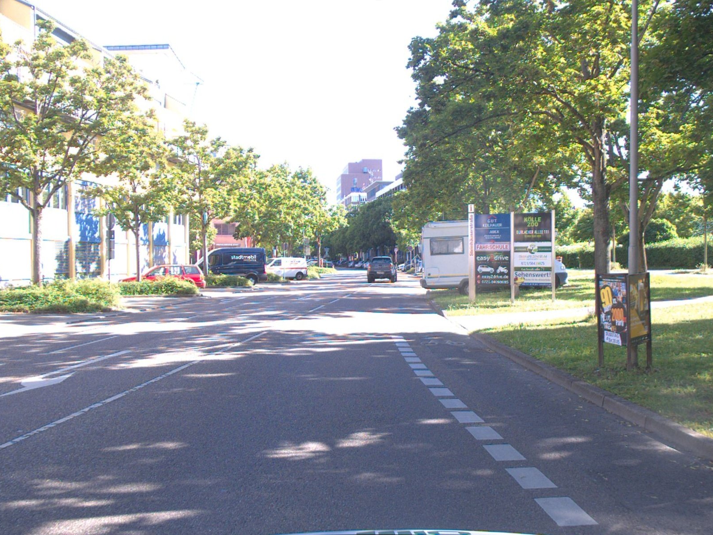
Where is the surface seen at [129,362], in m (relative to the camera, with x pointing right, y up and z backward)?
(-3.62, -1.45, -11.59)

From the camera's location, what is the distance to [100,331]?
709 inches

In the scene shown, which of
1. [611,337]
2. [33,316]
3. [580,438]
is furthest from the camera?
[33,316]

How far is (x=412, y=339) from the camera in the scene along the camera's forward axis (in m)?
14.5

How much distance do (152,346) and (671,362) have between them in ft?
30.6

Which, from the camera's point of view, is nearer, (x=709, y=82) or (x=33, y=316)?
(x=709, y=82)

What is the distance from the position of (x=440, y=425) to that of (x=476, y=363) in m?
4.17

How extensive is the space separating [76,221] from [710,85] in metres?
38.6

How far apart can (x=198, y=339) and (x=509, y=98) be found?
8137 mm

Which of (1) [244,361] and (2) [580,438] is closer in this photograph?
(2) [580,438]

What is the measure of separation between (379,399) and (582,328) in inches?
307

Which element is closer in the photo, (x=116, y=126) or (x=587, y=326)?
(x=587, y=326)

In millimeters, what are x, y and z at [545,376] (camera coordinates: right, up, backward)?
(2593, -1433, -9826)

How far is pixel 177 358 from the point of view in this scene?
39.1ft

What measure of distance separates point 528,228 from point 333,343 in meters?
11.4

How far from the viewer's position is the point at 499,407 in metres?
7.82

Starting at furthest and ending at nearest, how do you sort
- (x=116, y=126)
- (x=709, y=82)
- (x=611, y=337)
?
(x=116, y=126) > (x=709, y=82) > (x=611, y=337)

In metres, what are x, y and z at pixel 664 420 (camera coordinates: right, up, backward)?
(2.88, -1.36, -6.64)

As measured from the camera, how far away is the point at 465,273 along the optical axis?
93.8ft

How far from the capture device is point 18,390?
30.1ft

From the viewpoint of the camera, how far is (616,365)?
951cm

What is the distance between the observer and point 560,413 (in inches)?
295

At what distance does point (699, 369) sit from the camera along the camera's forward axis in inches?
369
